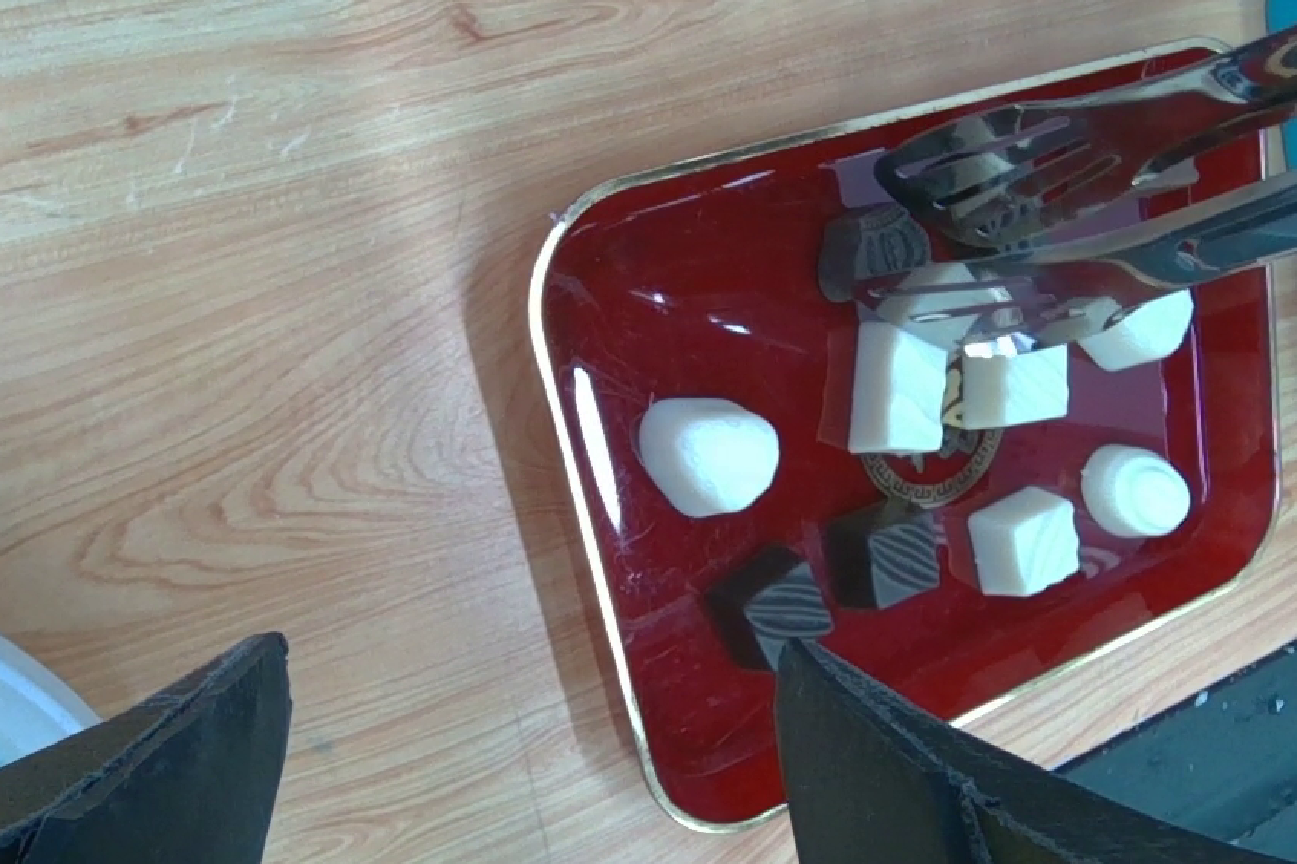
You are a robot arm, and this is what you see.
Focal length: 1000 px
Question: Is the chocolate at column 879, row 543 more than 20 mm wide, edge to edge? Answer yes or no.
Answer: Yes.

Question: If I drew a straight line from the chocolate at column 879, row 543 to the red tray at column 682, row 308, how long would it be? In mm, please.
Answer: The straight-line distance between the chocolate at column 879, row 543 and the red tray at column 682, row 308 is 83 mm.

